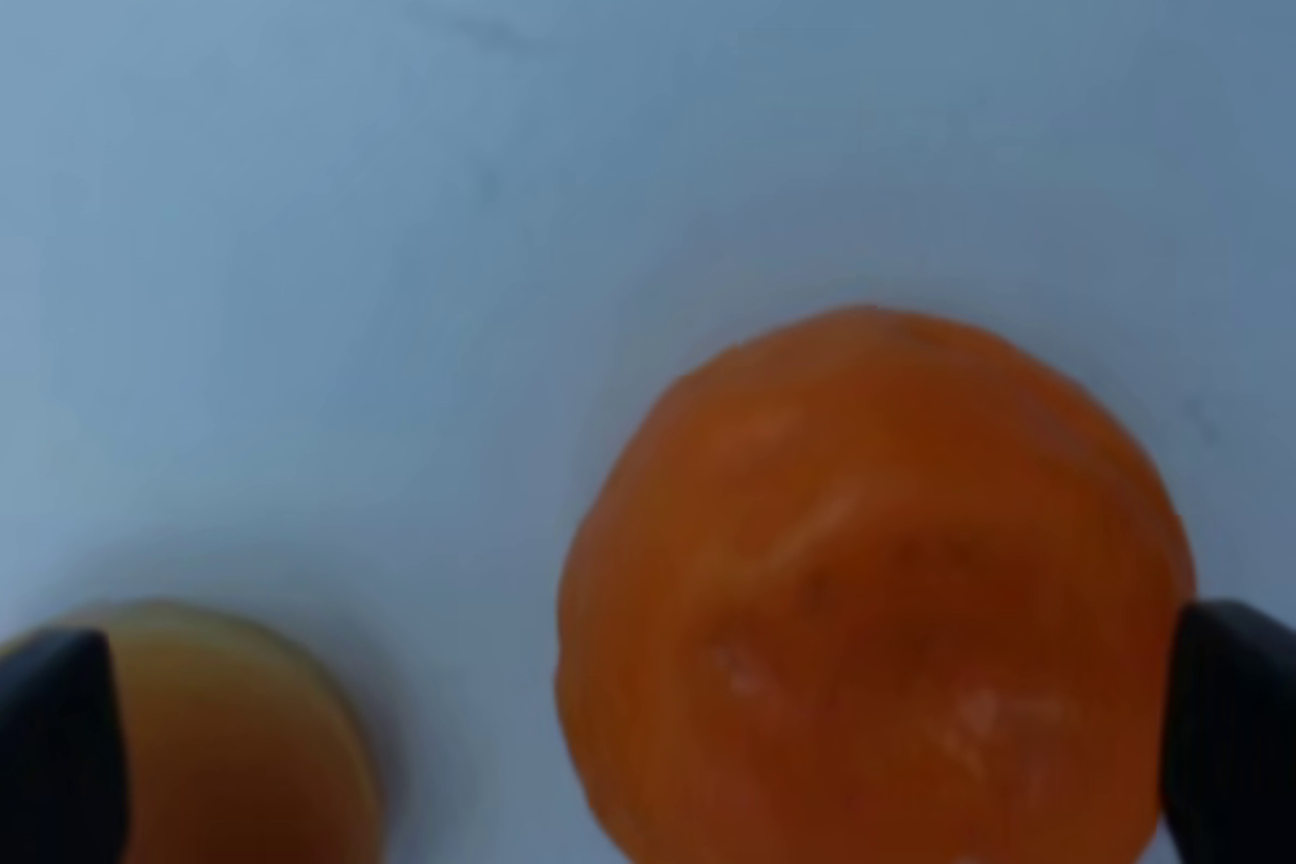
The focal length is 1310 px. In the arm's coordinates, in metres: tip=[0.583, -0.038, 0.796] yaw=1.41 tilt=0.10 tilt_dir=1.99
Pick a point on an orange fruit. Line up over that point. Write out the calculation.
Orange fruit: at (880, 581)
Going straight down, the gripper lands at: (619, 554)
Gap right in the image ~ 0.024 m
Gap up in the image ~ 0.005 m, after correcting for the viewing angle (in raw pixels, the point is below the landing spot)
Image right, in the arm's axes = (cos(yaw), sin(yaw)) = (cos(1.41), sin(1.41)) = (0.160, 0.987)
Image up, in the arm's axes = (-sin(yaw), cos(yaw)) = (-0.987, 0.160)
Move = gap right * image right + gap up * image up = 0.024 * (0.160, 0.987) + 0.005 * (-0.987, 0.160) = (-0.001, 0.024) m
New position = tip + move = (0.583, -0.038) + (-0.001, 0.024) = (0.582, -0.014) m
Distance to move = sqrt((-0.001)**2 + 0.024**2) = 0.024 m
Lined up before moving (within 0.02 m)? 0.024 >= 0.02, so no
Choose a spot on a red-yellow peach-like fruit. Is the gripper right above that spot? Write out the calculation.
Red-yellow peach-like fruit: at (208, 736)
Going straight down, the gripper lands at: (619, 554)
Gap right in the image ~ -0.048 m
Gap up in the image ~ -0.028 m
Image right, in the arm's axes = (cos(yaw), sin(yaw)) = (cos(1.41), sin(1.41)) = (0.160, 0.987)
Image up, in the arm's axes = (-sin(yaw), cos(yaw)) = (-0.987, 0.160)
Move = gap right * image right + gap up * image up = -0.048 * (0.160, 0.987) + (-0.028) * (-0.987, 0.160) = (0.020, -0.052) m
New position = tip + move = (0.583, -0.038) + (0.020, -0.052) = (0.603, -0.090) m
Distance to move = sqrt(0.020**2 + (-0.052)**2) = 0.056 m
Lined up (within 0.02 m)? 0.056 >= 0.02, so no
